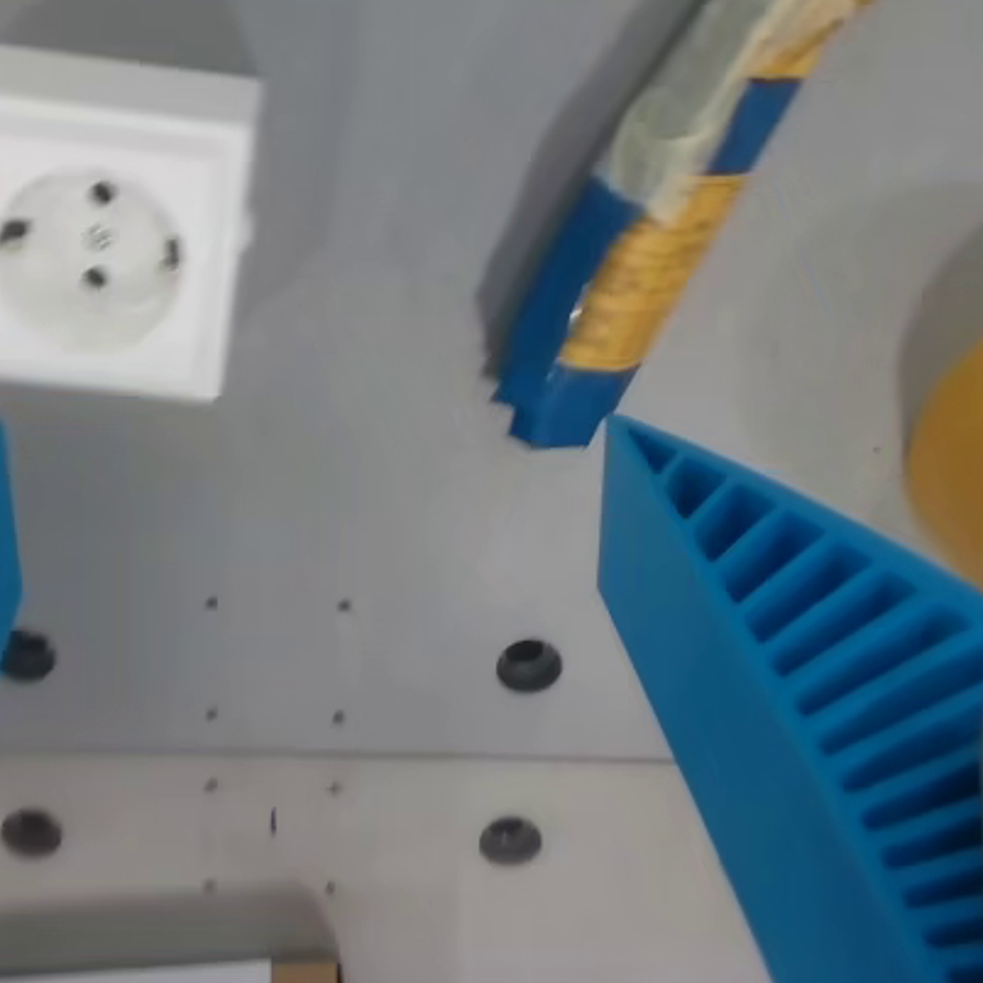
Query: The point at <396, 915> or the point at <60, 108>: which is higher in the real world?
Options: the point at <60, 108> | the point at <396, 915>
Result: the point at <60, 108>
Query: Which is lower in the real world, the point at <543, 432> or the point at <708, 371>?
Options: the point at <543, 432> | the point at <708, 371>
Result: the point at <708, 371>
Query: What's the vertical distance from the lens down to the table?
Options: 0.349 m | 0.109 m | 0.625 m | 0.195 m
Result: 0.349 m
